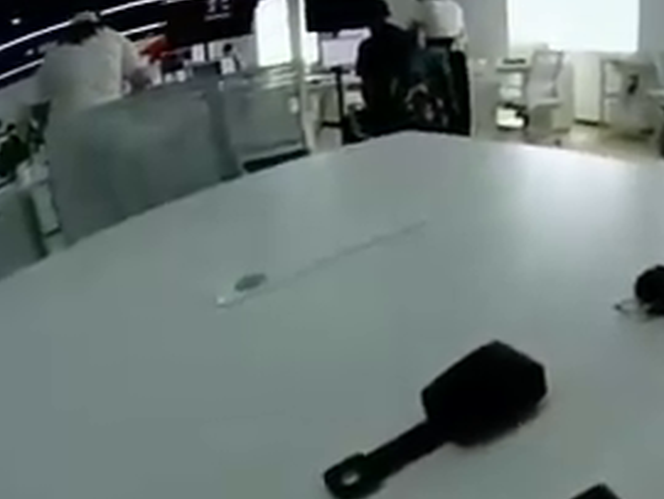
Camera-to-surface at (628, 369) range? (Unit: meters) Number only. -> 0.328
Depth ordering question: the surface at (593, 62) in front of the surface at (256, 281) relative to the camera? (yes/no) -> no
What depth would a depth sensor at the camera report for the surface at (520, 266)? (Unit: meters) Number only. -> 0.516
Find the depth of the surface at (232, 374). (Unit: meters) Number only. -> 0.442
Please tell me the depth of the surface at (515, 220) as seen from the camera. (Unit: meters) Number only. -> 0.639
